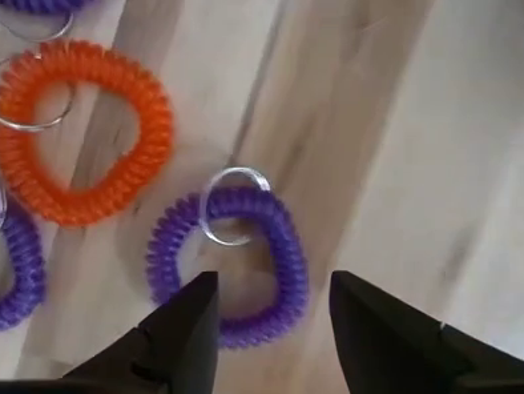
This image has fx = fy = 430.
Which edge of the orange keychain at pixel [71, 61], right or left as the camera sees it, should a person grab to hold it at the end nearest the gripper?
right
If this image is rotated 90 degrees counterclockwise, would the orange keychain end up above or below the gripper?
below
